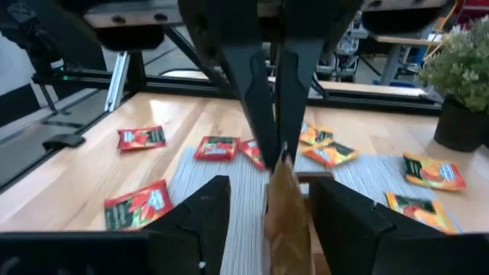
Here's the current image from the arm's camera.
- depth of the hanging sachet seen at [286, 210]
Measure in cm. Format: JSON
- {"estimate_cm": 9.1}
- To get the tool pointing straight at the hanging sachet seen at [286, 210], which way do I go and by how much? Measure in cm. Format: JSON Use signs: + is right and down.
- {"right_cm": 0.5, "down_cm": 0.1}
